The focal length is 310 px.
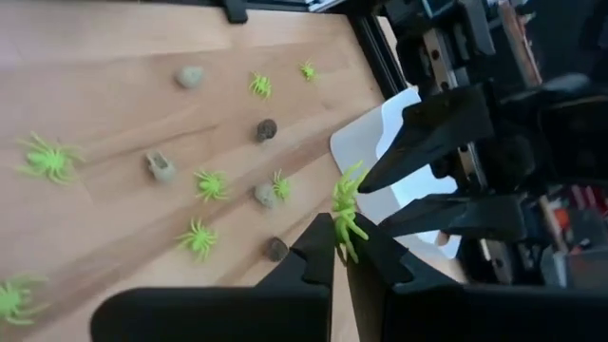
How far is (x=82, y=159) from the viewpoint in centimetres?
18.9

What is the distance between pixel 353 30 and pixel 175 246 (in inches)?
18.28

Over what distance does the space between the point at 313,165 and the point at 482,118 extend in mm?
202

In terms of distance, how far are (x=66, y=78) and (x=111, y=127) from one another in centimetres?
3.9

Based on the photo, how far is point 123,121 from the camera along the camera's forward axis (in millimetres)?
214

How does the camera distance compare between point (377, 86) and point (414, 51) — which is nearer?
point (414, 51)

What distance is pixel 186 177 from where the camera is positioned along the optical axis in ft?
0.77

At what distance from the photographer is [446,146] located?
17.1 cm

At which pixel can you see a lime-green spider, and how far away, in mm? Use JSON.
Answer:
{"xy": [347, 216], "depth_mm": 99}

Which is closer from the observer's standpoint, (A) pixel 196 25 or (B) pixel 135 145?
(B) pixel 135 145

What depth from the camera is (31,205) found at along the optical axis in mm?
166

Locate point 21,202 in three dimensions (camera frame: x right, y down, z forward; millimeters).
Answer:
(-153, 17, 164)

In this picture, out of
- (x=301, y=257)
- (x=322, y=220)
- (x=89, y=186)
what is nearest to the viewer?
(x=301, y=257)

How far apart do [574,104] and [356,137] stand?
0.21 meters

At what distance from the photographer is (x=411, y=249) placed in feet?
1.19

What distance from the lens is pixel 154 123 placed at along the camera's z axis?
229 mm

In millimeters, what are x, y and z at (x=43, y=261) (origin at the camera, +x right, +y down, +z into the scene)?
(-141, 48, 163)

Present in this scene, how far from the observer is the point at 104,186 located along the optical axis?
19.4cm
